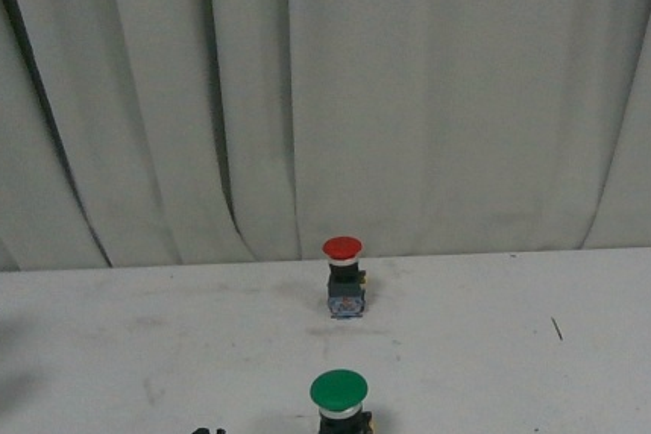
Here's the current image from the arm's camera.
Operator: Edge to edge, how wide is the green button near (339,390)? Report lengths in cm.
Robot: Looks like 3.7 centimeters.
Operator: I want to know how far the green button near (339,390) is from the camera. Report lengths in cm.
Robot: I'd estimate 40.1 centimeters.
